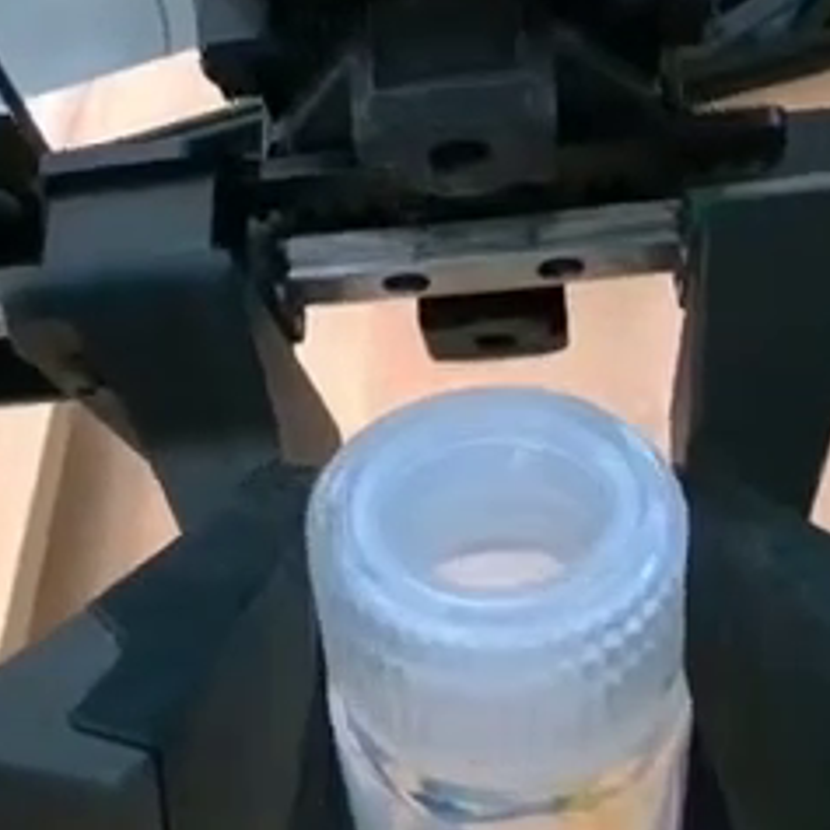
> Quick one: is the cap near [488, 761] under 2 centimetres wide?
No.
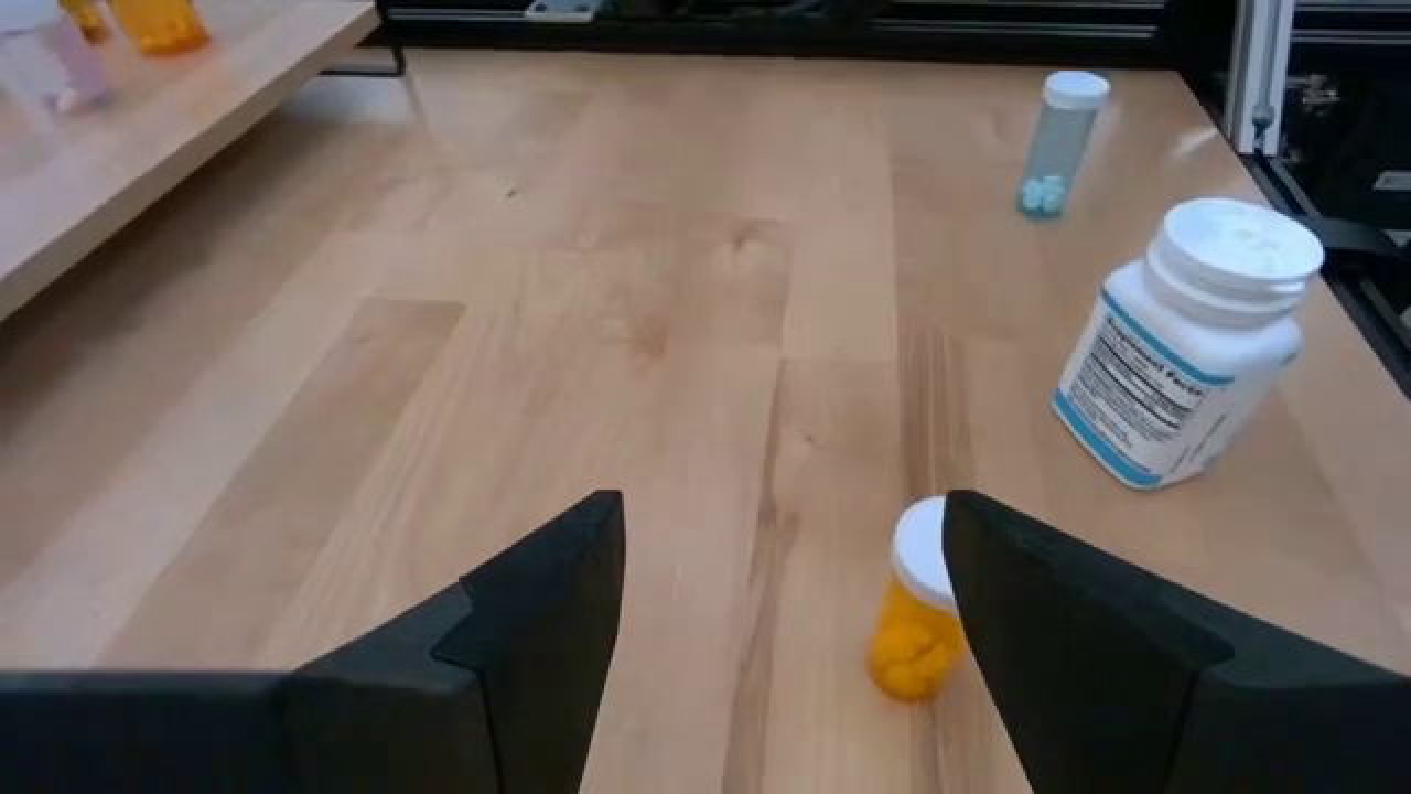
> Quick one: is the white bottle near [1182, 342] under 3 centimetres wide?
No.
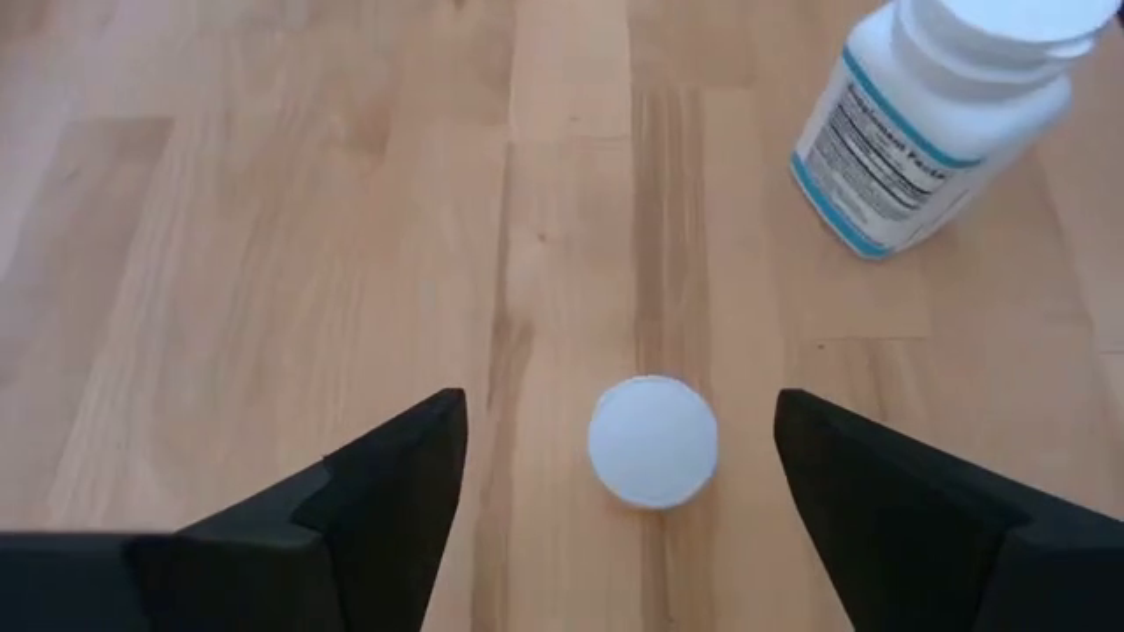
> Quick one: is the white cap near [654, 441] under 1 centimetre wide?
No.
